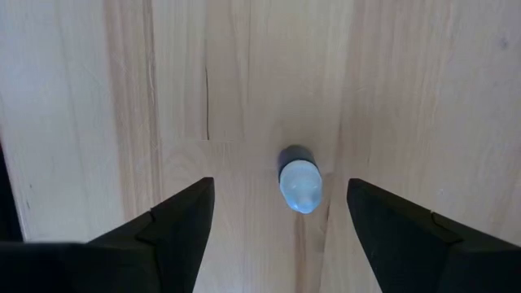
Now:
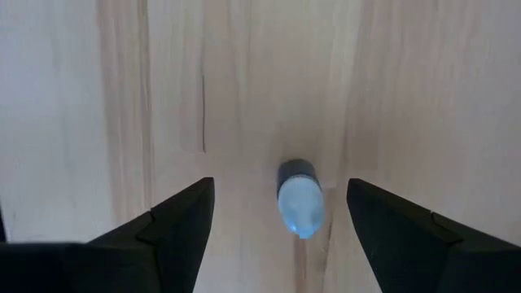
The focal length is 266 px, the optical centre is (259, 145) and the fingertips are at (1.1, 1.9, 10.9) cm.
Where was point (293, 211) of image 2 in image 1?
[294, 191]
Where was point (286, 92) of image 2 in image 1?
[285, 85]
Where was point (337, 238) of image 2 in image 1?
[334, 220]
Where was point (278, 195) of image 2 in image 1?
[279, 178]
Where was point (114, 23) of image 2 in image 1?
[120, 20]
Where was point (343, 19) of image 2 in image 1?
[337, 19]
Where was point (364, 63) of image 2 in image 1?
[357, 61]
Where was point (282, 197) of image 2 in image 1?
[283, 180]
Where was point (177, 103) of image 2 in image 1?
[182, 95]
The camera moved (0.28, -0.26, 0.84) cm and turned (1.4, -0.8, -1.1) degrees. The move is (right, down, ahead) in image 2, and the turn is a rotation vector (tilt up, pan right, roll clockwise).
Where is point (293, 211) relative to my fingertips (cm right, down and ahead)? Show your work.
In image 1: (294, 191)
Lens distortion: small
With the camera's turn undone = (294, 191) rotated by (-1.4, 0.8, 1.1) degrees = (297, 199)
Disparity in y = 199 - 211 = -12 px
Pixels from centre = 199 - 145 = 54 px
Depth = (focal length * move down - pixels from centre * move ahead) / disparity = (266 * (-0.26) - 54 * 0.84) / (-12) = (-69.16 - 45.36) / (-12) = -114.52 / (-12) = 9.5 cm
Right of the camera = (x - centre x) * depth / focal length = (293 - 259) * 9.5 / 266 = 1.2 cm
Down from the camera = (y - centre y) * depth / focal length = (211 - 145) * 9.5 / 266 = 2.4 cm
Offset = (right, down, depth) - fingertips = (1.2, 2.4, 9.5) - (1.1, 1.9, 10.9) = (0.1, 0.5, -1.4) cm
Would closing now pinch that exact spot? yes
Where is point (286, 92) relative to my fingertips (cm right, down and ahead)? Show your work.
In image 1: (285, 85)
Lens distortion: small
With the camera's turn undone = (285, 85) rotated by (-1.4, 0.8, 1.1) degrees = (290, 92)
Disparity in x = 290 - 286 = 4 px, too small to triangulate
Depth by eye ≈ 12.3 cm
Right of the camera = (x - centre x) * depth / focal length = (286 - 259) * 12.3 / 266 = 1.2 cm
Down from the camera = (y - centre y) * depth / focal length = (92 - 145) * 12.3 / 266 = -2.5 cm
Offset = (right, down, depth) - fingertips = (1.2, -2.5, 12.3) - (1.1, 1.9, 10.9) = (0.1, -4.4, 1.4) cm
Would closing now pinch that exact spot? no
